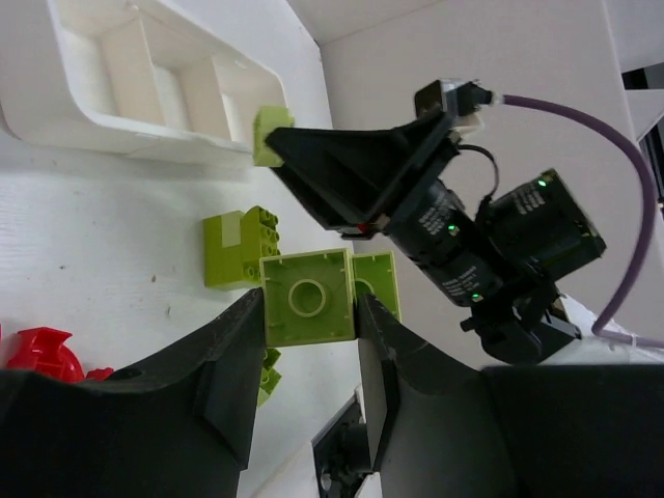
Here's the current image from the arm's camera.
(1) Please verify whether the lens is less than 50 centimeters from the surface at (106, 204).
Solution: Yes
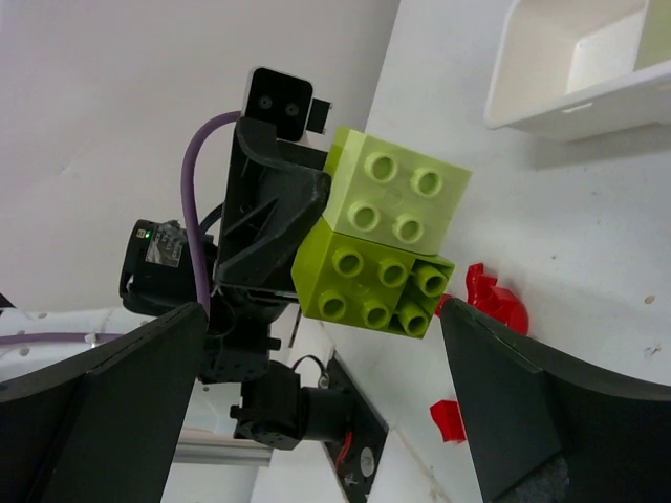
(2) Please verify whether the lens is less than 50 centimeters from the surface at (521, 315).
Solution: Yes
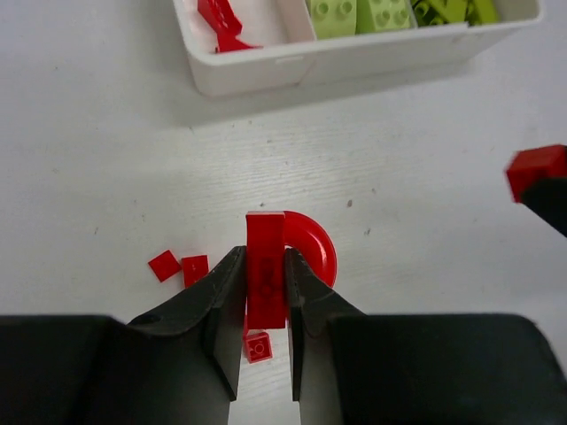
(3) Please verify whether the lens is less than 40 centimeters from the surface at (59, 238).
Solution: Yes
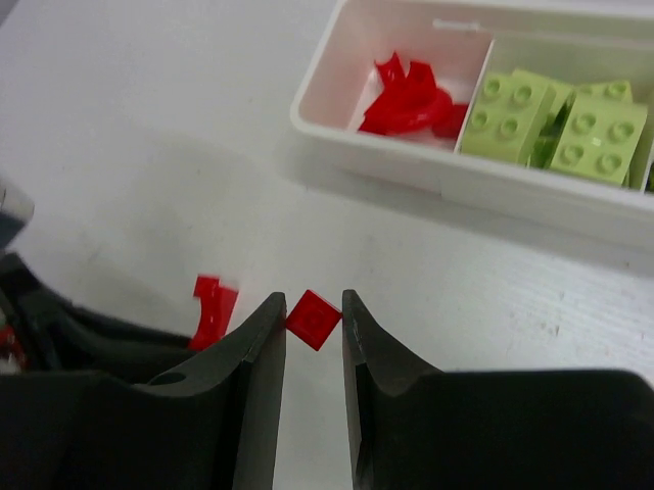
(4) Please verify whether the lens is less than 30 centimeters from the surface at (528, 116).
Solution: Yes
